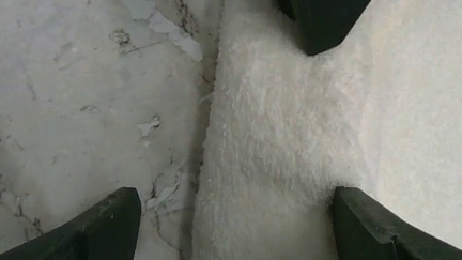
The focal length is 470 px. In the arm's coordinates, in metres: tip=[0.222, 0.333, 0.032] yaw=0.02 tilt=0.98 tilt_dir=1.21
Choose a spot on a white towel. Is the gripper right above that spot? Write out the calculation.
White towel: at (442, 115)
Spot straight below the gripper: (231, 195)
Error right in the picture ≈ 0.105 m
Error up in the picture ≈ 0.028 m
Picture right, in the arm's axes = (cos(yaw), sin(yaw)) = (cos(0.02), sin(0.02)) = (1.000, 0.020)
Picture up, in the arm's axes = (-sin(yaw), cos(yaw)) = (-0.020, 1.000)
Move = error right × picture right + error up × picture up = 0.105 × (1.000, 0.020) + 0.028 × (-0.020, 1.000) = (0.104, 0.030) m
Goal = tip + move = (0.222, 0.333) + (0.104, 0.030) = (0.326, 0.363) m
Distance to move = √(0.104² + 0.030²) = 0.108 m
Lined up (within 0.02 m)? 0.108 ≥ 0.02, so no
